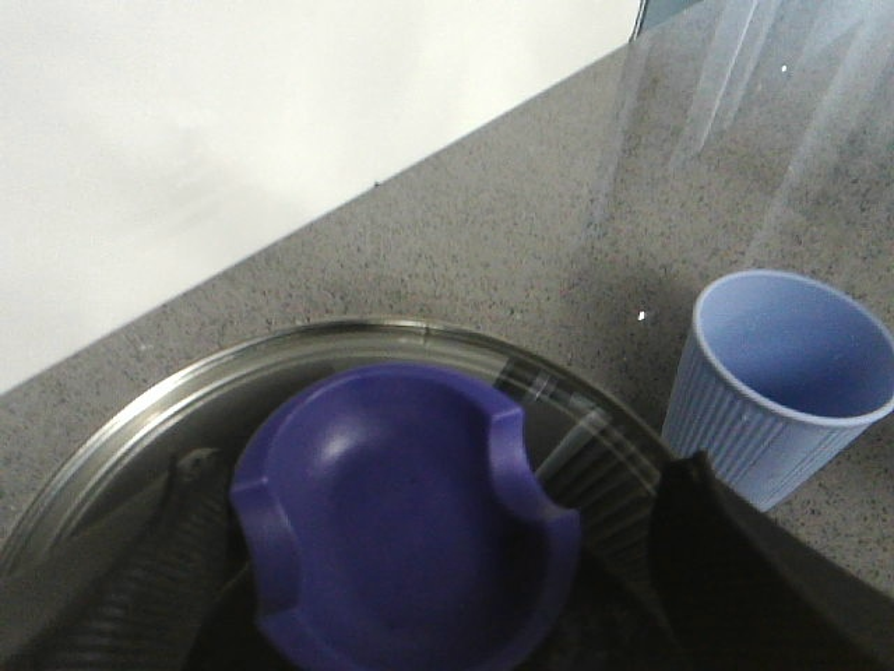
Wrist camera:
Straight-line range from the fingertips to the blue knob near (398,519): 1.7 centimeters.
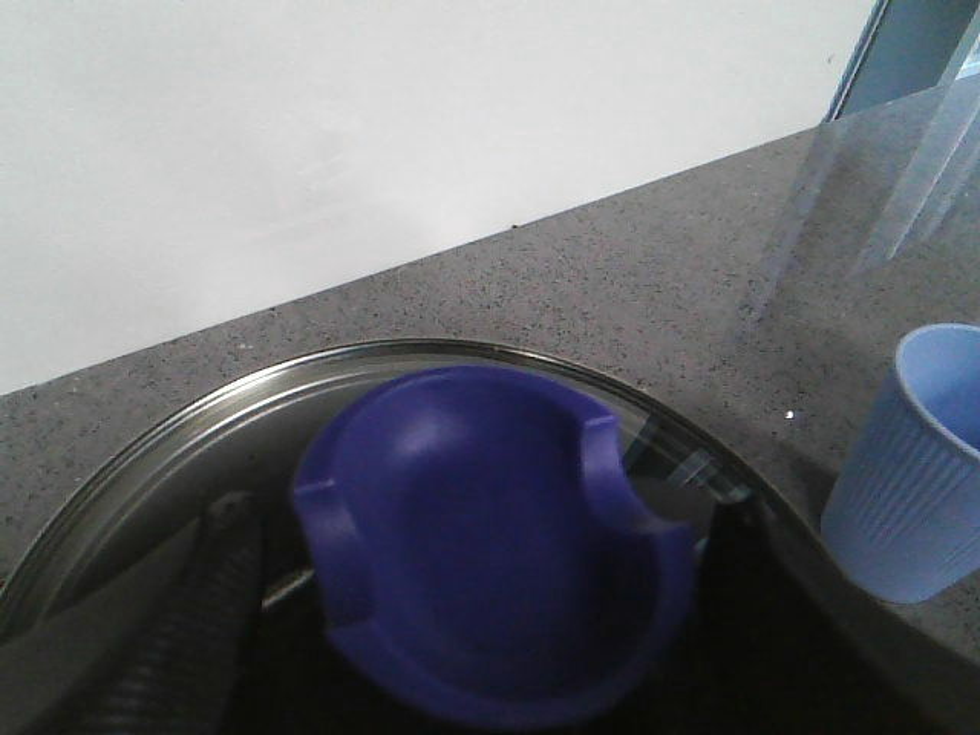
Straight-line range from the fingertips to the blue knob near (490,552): 0.5 centimeters.
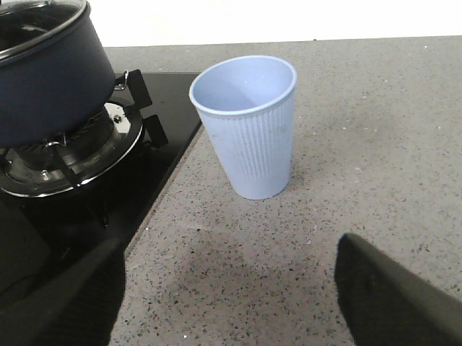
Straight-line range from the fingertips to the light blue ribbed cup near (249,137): 15.0 centimeters.
